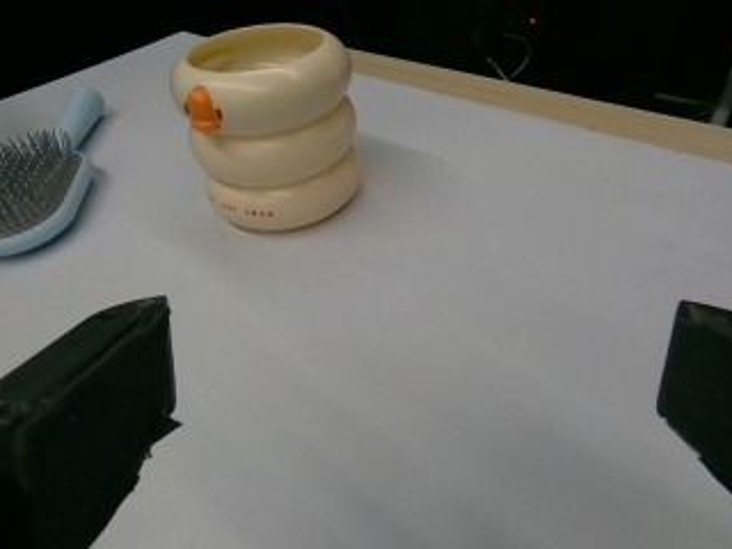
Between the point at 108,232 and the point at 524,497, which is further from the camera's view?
the point at 108,232

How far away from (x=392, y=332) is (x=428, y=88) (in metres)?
0.341

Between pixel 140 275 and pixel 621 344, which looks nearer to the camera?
pixel 621 344

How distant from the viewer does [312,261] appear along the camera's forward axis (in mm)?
292

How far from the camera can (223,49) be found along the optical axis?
0.993ft

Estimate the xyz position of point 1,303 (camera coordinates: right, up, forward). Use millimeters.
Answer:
(-213, -17, 289)

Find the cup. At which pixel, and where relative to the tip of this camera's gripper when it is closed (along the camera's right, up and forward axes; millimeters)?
(268, 126), offset (-60, 84, 149)

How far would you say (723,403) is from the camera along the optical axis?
74 mm

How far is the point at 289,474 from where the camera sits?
198 millimetres

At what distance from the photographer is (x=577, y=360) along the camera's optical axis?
22.6 centimetres

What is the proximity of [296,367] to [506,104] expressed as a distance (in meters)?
0.345

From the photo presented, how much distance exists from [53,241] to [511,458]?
1.025ft

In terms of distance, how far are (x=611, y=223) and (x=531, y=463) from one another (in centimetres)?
16.7

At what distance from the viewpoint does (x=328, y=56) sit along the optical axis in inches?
10.52

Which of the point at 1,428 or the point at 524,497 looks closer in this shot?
the point at 1,428

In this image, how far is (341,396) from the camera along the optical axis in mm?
222

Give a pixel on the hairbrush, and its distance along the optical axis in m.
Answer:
(24, 181), 0.340 m

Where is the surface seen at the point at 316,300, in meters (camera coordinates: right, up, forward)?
(-0.026, -0.014, 0.267)

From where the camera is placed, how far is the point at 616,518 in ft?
0.574
